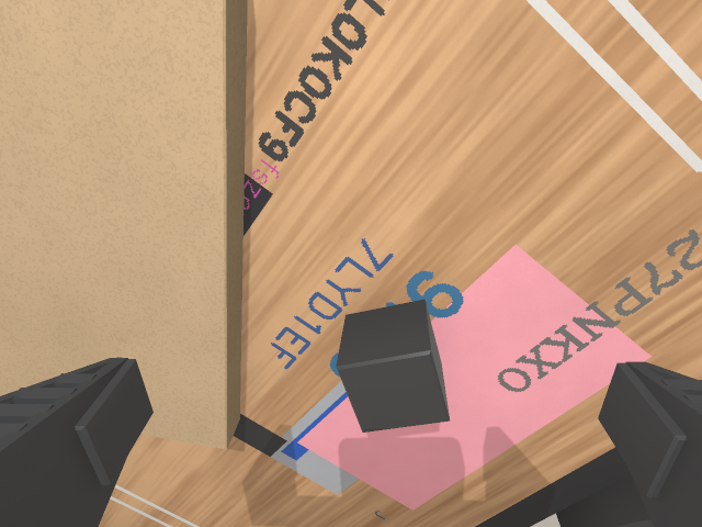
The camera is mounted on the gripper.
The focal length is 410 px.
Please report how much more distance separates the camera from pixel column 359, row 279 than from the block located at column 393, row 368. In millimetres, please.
Pixel column 359, row 279 is 29mm farther back.
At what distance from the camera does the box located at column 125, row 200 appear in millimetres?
It's 167mm away.
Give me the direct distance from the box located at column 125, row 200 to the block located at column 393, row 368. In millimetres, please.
approx 129mm
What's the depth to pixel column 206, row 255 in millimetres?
About 175mm from the camera.
